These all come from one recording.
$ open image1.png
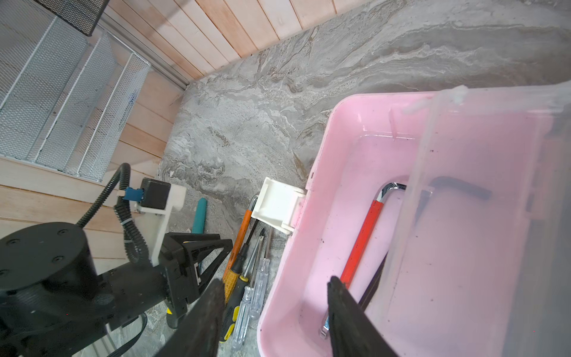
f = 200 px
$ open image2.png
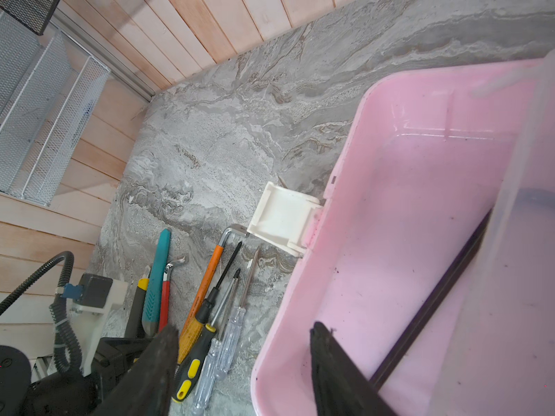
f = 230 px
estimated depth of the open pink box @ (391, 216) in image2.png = 0.236 m.
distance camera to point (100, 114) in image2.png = 0.574 m.
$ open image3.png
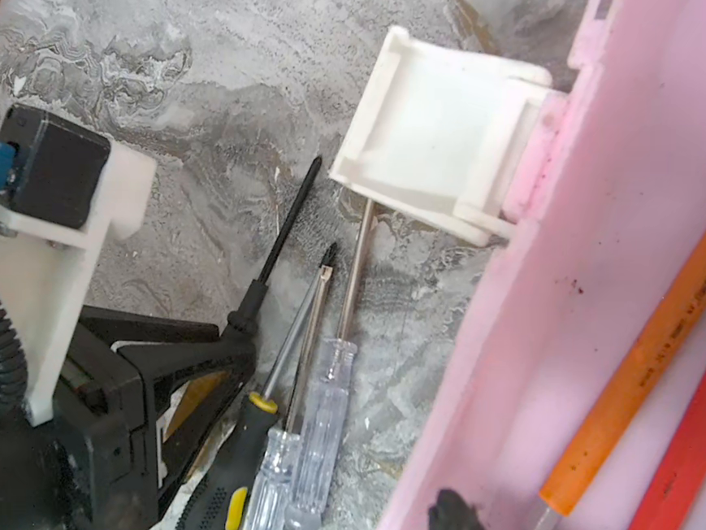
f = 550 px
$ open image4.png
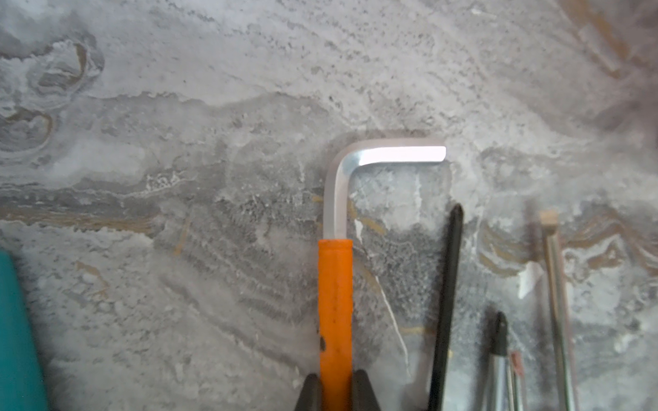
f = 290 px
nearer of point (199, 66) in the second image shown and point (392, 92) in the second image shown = Point (392, 92) in the second image shown.
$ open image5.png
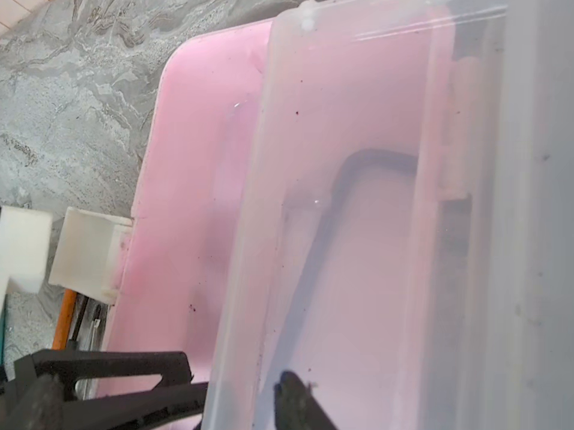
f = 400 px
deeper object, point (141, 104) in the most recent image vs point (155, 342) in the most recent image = Point (141, 104) in the most recent image.
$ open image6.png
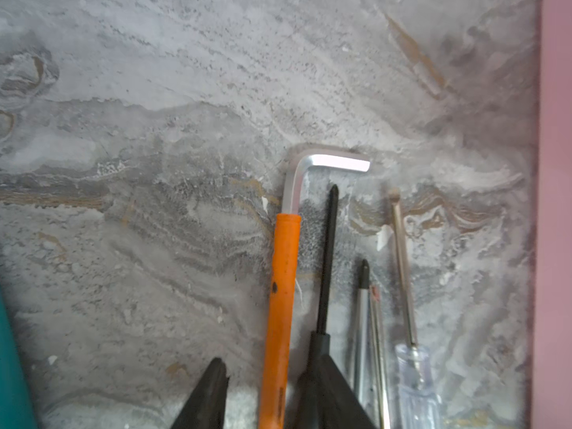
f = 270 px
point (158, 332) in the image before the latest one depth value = 0.247 m.
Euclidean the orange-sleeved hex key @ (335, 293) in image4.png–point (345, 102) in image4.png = 0.064 m.
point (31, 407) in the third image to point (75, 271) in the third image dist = 0.043 m.
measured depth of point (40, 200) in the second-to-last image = 0.392 m.
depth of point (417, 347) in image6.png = 0.126 m.
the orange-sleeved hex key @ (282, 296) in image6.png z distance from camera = 0.116 m.
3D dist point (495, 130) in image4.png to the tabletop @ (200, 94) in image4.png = 0.109 m.
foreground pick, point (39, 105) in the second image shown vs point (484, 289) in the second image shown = Point (484, 289) in the second image shown.
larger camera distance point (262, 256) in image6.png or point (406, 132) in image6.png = Point (406, 132) in image6.png.
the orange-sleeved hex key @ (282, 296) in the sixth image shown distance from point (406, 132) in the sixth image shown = 0.103 m.
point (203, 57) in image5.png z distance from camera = 0.244 m.
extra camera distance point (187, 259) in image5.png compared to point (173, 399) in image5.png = 0.101 m.
